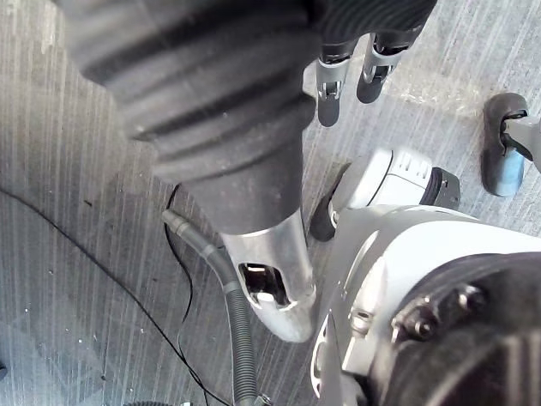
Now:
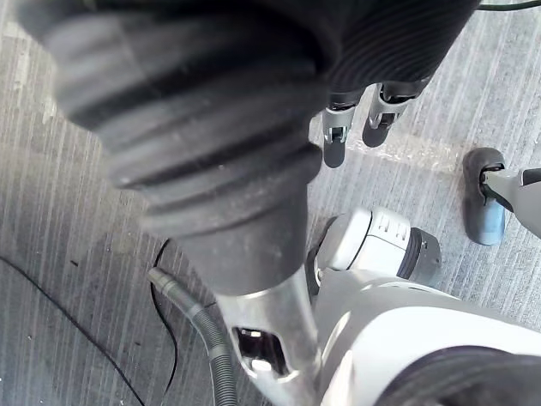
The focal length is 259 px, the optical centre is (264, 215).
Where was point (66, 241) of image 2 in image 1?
[78, 181]
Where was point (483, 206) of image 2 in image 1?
[502, 156]
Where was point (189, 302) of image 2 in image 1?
[203, 243]
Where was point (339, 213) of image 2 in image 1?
[354, 158]
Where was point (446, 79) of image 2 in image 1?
[484, 9]
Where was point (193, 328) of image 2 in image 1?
[207, 266]
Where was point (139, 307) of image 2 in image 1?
[154, 246]
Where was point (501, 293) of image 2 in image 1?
hidden
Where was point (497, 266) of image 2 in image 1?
[508, 217]
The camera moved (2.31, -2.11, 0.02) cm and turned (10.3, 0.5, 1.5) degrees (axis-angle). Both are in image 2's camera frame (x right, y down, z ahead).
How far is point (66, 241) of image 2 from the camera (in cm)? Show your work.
Match in image 1: (78, 181)
Lens distortion: small
Without the rotation = (78, 181) rotated by (-10.3, -0.5, -1.5) degrees = (75, 233)
Shift in x = 75 - 66 = 9 px, too small to triangulate
Depth by eye: about 66.8 cm
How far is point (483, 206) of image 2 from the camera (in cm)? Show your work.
Match in image 1: (502, 156)
Lens distortion: small
Without the rotation = (502, 156) rotated by (-10.3, -0.5, -1.5) degrees = (491, 198)
Shift in x = 491 - 483 = 8 px, too small to triangulate
Depth by eye: about 54.8 cm
